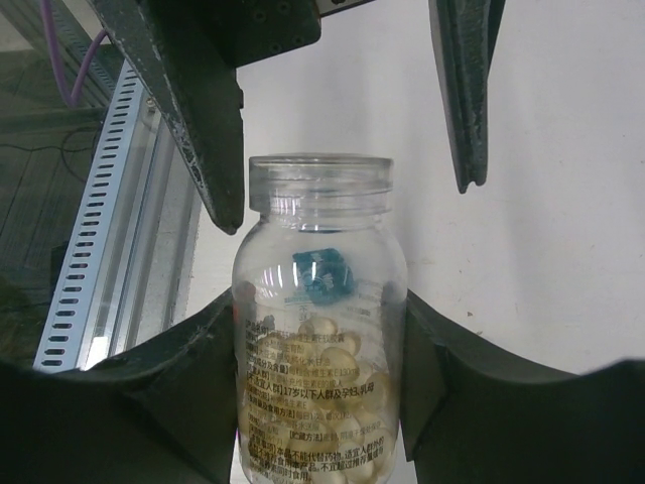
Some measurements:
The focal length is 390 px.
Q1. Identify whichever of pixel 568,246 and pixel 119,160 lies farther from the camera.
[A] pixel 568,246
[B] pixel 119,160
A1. B

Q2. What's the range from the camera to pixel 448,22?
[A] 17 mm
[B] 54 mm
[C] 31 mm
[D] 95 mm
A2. D

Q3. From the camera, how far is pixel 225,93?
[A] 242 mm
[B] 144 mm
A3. B

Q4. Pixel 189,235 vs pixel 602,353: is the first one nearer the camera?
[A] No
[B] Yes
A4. A

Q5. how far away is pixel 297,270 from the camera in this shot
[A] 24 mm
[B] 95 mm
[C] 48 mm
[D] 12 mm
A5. B

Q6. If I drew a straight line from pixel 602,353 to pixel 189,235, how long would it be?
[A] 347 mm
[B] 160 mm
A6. A

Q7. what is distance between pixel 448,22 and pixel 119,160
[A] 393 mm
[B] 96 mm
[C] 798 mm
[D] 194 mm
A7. A

